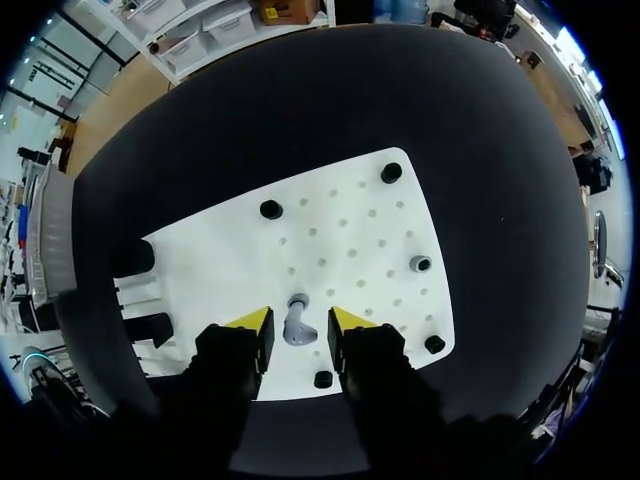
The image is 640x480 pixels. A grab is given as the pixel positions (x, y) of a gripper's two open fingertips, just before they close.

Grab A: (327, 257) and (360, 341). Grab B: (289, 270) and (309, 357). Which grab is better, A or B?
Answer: B

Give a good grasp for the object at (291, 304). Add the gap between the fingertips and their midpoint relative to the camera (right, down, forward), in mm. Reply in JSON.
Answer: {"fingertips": [[273, 321], [333, 304]], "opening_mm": 38, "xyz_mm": [-3, 48, 121]}

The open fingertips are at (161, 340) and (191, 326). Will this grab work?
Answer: Yes

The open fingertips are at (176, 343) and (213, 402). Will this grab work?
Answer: No

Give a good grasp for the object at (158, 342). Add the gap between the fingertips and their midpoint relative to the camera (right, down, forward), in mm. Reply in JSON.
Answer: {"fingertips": [[155, 292], [186, 359]], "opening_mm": 60, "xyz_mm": [-112, 75, 132]}

